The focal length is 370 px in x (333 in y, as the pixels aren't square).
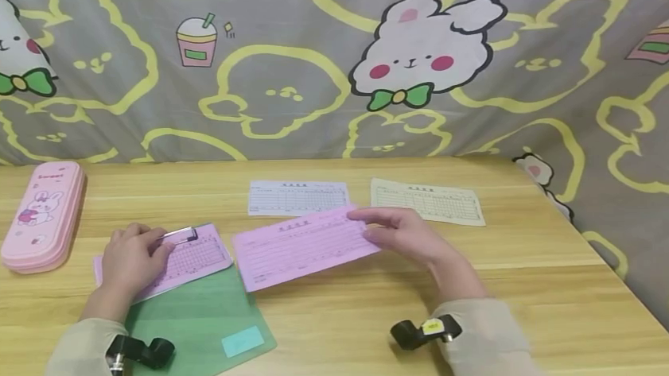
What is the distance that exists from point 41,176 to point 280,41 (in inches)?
16.91

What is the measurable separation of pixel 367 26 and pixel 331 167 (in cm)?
26.2

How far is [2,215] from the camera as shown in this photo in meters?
0.502

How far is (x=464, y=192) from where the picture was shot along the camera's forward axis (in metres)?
0.667

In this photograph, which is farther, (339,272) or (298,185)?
(298,185)

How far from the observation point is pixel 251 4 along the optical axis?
0.469m

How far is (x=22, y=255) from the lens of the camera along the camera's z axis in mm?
405

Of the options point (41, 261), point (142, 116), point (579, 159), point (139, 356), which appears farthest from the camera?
point (579, 159)

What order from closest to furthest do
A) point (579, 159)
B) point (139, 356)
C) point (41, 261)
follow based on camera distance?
1. point (139, 356)
2. point (41, 261)
3. point (579, 159)

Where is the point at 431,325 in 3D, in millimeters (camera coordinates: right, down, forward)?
(96, 154, 398)

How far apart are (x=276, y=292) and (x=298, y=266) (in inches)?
2.32

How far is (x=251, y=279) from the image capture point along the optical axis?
0.427 metres

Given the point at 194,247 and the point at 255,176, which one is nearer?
the point at 194,247

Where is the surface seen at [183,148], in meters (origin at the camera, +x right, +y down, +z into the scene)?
(-0.266, -0.078, 0.622)

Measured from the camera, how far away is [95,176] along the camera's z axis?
0.585m

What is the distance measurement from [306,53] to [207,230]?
1.044 ft

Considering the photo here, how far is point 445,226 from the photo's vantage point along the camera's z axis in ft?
1.965

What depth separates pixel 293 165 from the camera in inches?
26.45

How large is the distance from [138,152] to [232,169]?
16.6cm

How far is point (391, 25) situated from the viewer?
52.5 centimetres

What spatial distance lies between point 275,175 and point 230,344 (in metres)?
0.327

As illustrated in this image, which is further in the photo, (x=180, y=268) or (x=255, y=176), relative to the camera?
(x=255, y=176)

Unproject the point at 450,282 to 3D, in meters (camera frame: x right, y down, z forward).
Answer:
(0.123, 0.113, 0.428)
